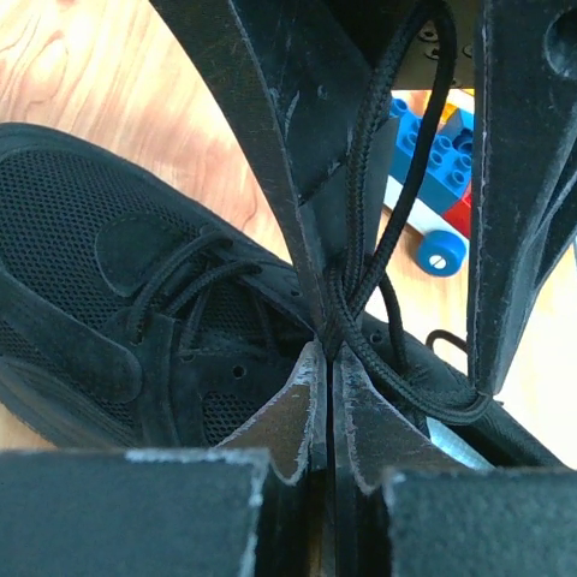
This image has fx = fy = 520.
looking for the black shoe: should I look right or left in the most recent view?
left
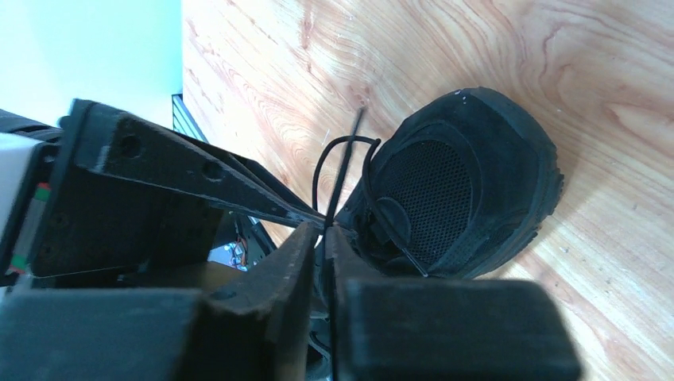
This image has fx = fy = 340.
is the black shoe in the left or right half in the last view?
right
